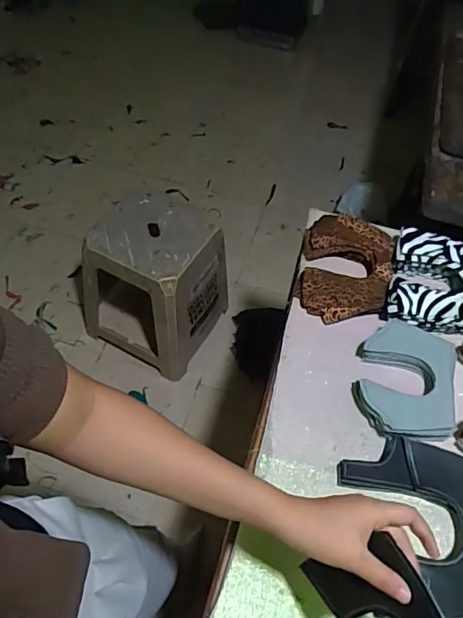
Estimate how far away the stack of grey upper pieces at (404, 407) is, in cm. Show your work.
Edges: (402, 321), (402, 436)
Actual span: about 15.0 cm
Span in the image = 436 - 321 = 115 px
Focal length: about 490 px
Distance = focal length * actual span / span in the image = 490 * 15.0 / 115 = 63.9 cm
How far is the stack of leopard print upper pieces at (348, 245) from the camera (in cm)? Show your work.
Edges: (335, 214), (335, 323)
Actual span: about 16.7 cm
Span in the image = 323 - 214 = 109 px
Distance = focal length * actual span / span in the image = 490 * 16.7 / 109 = 75.1 cm
